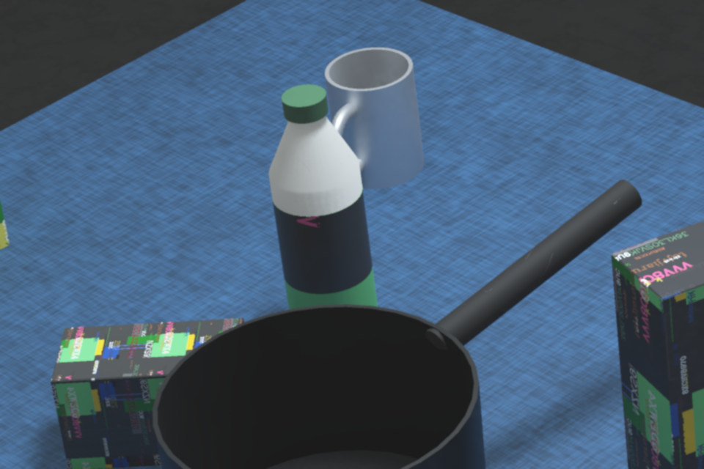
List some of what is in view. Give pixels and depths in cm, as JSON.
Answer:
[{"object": "bottle", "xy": [320, 208], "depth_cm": 198.9}]

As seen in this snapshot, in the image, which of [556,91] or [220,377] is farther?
[556,91]

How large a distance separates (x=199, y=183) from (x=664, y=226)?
1.197ft

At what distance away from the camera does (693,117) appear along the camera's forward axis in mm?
2267

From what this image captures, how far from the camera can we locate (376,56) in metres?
2.241

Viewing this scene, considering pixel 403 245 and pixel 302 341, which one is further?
pixel 403 245

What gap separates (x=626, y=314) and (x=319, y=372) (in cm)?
22.0

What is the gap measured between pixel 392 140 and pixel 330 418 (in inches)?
13.32

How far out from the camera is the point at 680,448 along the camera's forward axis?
1813 mm

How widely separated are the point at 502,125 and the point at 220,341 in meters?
0.481

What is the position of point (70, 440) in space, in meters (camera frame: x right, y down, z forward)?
(-0.185, 0.136, 1.956)

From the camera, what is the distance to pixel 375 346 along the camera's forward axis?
74.74 inches

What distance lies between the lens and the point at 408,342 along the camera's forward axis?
1.882m

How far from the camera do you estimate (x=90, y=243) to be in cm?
221.0

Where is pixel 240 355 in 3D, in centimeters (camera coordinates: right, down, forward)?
(-7.1, 7.7, 189.2)

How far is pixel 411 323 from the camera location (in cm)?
187.3

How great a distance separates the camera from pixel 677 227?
84.17 inches

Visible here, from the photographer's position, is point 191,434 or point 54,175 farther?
point 54,175
